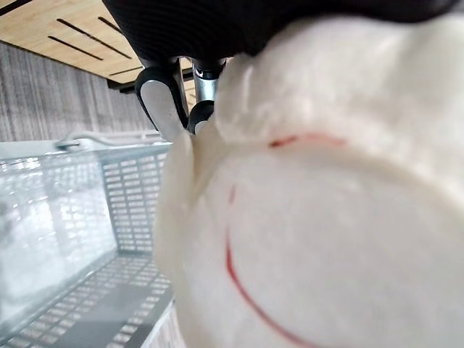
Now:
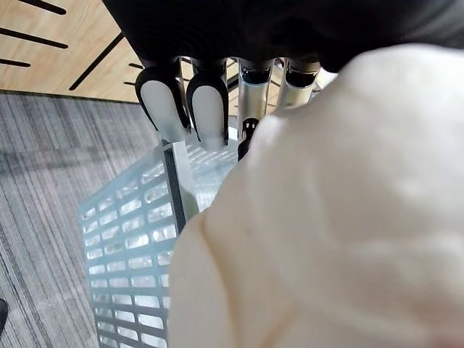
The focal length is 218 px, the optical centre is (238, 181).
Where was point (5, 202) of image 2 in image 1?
out of view
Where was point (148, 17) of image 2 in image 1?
on the gripper
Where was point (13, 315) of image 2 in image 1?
out of view
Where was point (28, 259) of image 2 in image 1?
out of view
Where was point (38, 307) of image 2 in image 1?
out of view
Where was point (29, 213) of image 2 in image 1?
out of view
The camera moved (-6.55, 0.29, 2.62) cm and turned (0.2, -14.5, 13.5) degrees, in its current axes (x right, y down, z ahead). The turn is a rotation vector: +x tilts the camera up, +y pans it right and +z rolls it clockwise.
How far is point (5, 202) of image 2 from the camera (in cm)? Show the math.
Same point in image 1: out of view, so can't triangulate
Estimated depth ≈ 54.2 cm
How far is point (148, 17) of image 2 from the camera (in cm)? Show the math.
Same point in image 1: it moves with the camera, so can't triangulate
Estimated depth ≈ 6.2 cm
